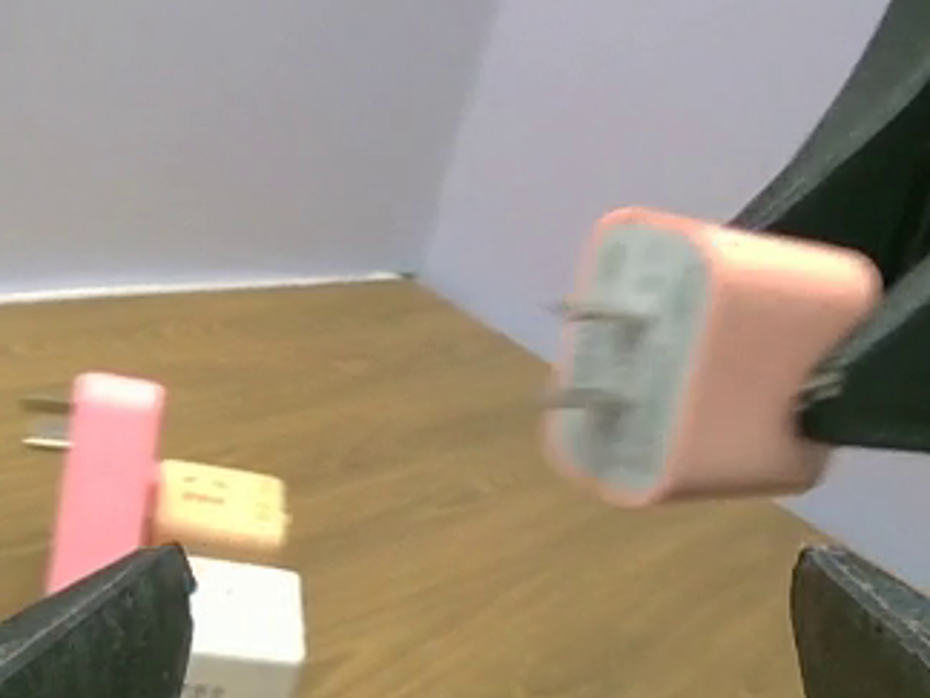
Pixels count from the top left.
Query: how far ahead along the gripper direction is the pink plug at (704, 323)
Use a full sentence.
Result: Along the gripper's pointing direction, the pink plug at (704, 323) lies ahead of the fingertips by 3.0 centimetres.
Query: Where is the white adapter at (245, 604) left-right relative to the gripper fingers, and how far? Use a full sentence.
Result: Laterally, the white adapter at (245, 604) lies away from the gripper tips by 10.7 centimetres left.
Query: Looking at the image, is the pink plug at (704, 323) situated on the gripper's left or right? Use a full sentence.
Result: With the gripper as reference, the pink plug at (704, 323) sits to the right.
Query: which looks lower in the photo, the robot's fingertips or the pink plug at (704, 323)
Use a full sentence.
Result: In the photo, the robot's fingertips appear lower than the pink plug at (704, 323).
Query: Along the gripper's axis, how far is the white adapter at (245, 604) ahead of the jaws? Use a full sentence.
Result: Along the gripper's pointing direction, the white adapter at (245, 604) lies ahead of the fingertips by 14.8 centimetres.
